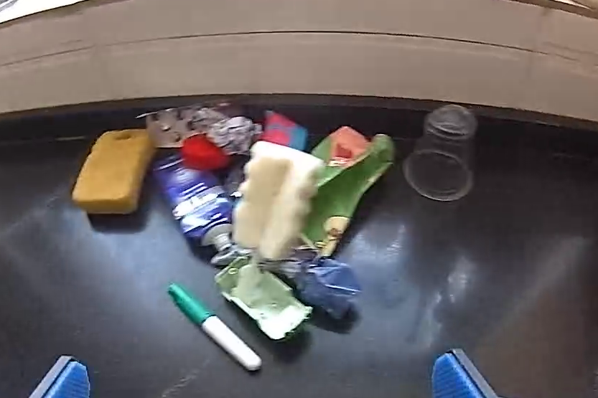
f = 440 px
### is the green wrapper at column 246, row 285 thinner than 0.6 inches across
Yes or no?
no

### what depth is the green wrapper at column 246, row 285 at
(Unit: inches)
Looks like 13.0 inches.

